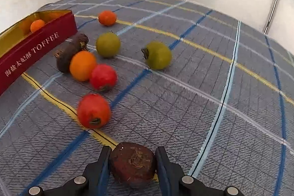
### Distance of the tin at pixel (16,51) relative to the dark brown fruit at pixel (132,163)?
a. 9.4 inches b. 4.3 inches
a

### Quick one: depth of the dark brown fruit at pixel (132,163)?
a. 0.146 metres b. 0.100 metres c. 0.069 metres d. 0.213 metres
b

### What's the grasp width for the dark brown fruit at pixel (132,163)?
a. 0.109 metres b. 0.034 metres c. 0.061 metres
b

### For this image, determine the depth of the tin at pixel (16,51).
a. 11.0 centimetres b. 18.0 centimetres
b

